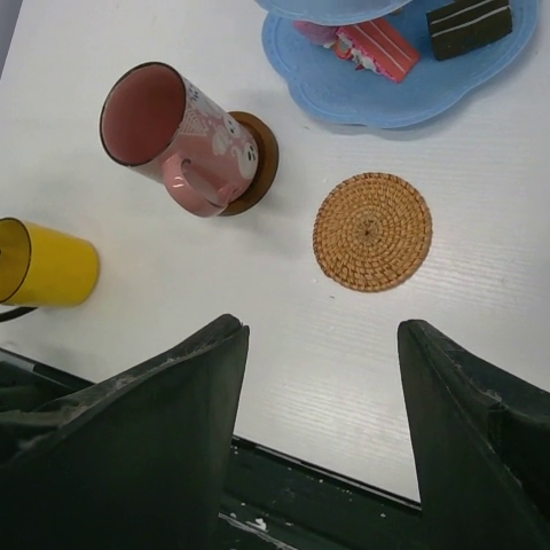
Should the gripper head right in the camera's view if it wants to get sideways closer to the yellow mug? no
If the yellow mug were nudged away from the picture's centre line, which way would it travel, left or right? left
